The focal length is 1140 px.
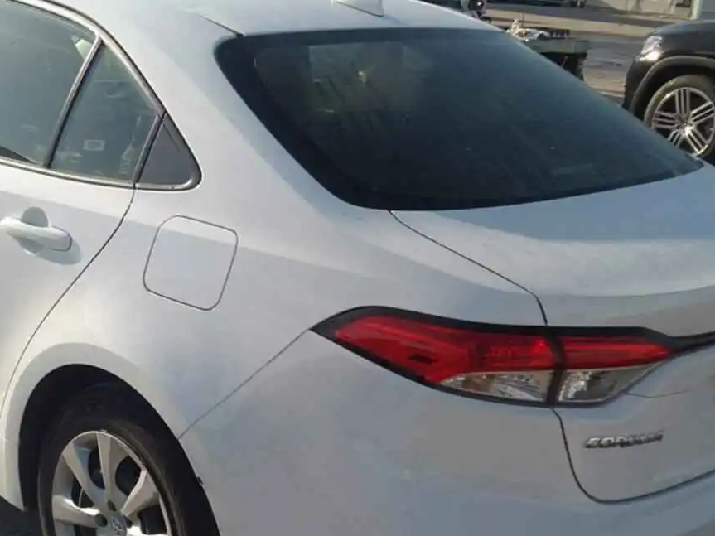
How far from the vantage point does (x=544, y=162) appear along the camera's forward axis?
2.86 metres

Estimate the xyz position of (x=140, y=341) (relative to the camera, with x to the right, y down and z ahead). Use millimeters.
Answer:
(-471, 159, 2433)

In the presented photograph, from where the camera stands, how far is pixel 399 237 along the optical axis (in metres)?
2.30

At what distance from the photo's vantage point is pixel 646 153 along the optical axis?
3183mm

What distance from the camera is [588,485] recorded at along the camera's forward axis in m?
2.20

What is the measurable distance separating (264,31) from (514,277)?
1065 millimetres

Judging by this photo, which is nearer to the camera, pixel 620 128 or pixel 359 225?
pixel 359 225

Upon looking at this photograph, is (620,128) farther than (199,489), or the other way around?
(620,128)

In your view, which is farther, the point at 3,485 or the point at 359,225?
the point at 3,485

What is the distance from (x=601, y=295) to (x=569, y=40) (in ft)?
35.0

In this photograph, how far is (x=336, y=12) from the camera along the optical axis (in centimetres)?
320

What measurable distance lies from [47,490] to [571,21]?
3238cm

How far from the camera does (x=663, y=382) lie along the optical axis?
2.26 meters

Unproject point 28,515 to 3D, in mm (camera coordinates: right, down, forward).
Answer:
(-1013, 762, 3387)

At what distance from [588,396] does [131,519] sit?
1.10 meters

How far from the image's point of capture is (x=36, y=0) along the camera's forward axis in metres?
3.10

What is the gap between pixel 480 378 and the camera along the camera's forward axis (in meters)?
2.12

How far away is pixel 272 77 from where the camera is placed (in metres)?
2.73

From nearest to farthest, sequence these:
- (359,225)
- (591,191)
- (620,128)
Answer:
(359,225), (591,191), (620,128)

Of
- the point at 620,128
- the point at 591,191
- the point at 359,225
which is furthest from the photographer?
the point at 620,128

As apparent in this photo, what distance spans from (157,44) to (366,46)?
1.88 ft

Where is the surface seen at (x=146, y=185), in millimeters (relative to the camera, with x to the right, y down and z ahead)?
(-488, -189, 2616)

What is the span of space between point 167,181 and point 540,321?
940mm
